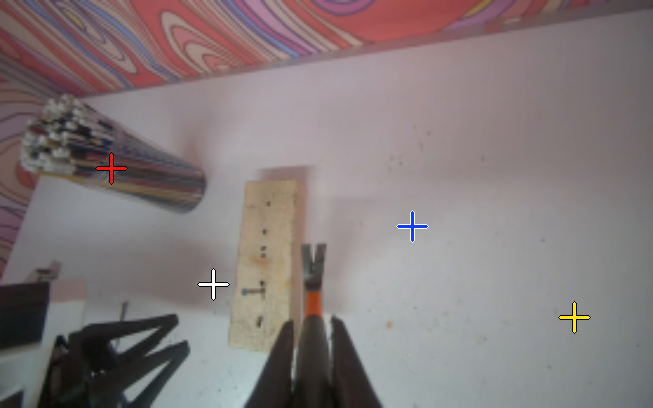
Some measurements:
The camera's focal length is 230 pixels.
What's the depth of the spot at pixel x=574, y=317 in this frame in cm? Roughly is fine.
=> 23 centimeters
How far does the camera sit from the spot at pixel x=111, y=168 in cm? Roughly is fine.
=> 26 centimeters
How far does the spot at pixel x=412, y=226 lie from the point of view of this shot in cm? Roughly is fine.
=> 29 centimeters
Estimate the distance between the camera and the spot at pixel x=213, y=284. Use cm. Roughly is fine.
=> 35 centimeters
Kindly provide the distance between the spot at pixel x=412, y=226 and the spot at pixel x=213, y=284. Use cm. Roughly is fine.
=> 30 centimeters
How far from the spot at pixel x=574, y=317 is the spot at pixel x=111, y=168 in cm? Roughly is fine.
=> 52 centimeters
